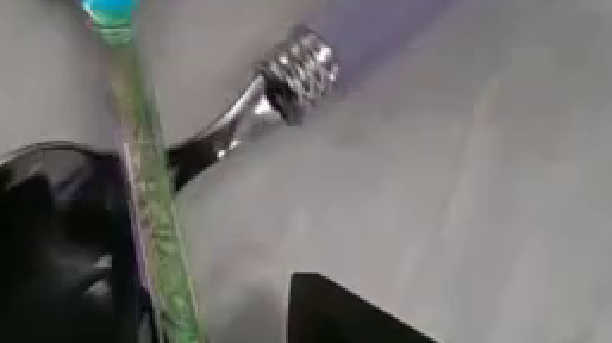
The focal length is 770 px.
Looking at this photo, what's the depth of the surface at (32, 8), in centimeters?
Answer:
11.1cm
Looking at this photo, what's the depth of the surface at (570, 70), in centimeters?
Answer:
13.8cm
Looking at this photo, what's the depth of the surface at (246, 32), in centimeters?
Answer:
11.9cm
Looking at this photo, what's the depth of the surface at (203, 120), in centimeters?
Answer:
11.2cm
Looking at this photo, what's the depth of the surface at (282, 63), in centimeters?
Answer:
11.3cm
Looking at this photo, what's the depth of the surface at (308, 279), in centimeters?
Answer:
10.9cm
